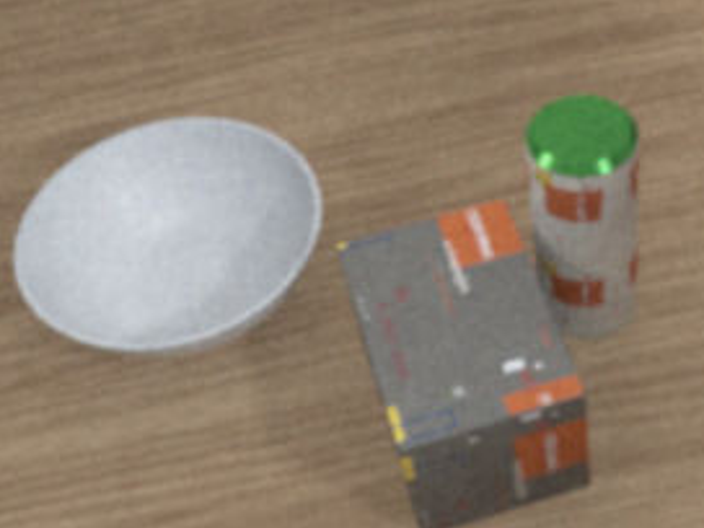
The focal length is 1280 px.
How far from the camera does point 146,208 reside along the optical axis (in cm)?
76.6

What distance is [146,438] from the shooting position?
68.3 cm

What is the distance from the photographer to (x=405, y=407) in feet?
1.86

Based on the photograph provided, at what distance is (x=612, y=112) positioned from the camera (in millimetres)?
590

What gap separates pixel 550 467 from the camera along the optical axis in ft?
1.95

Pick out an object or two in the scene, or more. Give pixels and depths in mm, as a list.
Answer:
- bowl (169, 236): 763 mm
- can (586, 210): 591 mm
- box (467, 366): 576 mm

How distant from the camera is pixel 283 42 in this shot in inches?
33.98

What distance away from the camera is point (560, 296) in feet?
2.13
